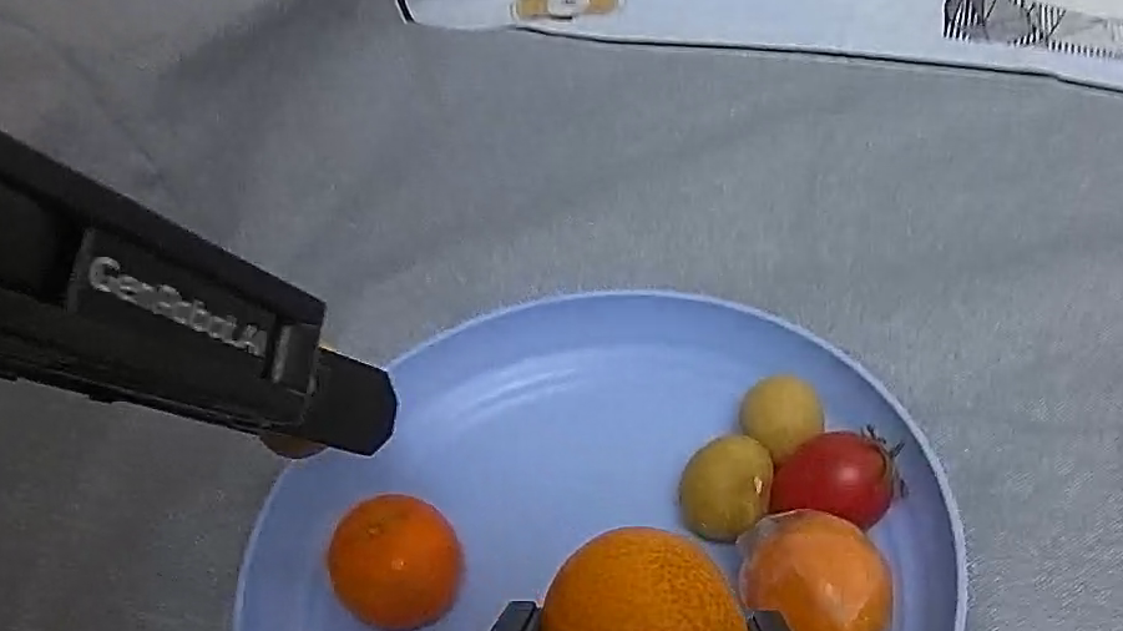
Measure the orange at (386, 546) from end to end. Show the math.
Physical size ≈ 3.7 cm
Edge pixels: (364, 501), (426, 624)
Size in pixels = √((426 - 364)² + (624 - 501)²) = 138 px
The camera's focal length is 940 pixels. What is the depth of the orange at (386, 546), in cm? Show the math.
Depth = focal length · physical size / size in pixels = 940 · 3.7 / 138 = 25.2 cm
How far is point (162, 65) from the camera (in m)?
0.322
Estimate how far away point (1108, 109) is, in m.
0.371
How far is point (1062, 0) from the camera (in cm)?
43.1
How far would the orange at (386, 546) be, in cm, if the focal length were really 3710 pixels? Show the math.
Depth = focal length · physical size / size in pixels = 3710 · 3.7 / 138 = 99.5 cm
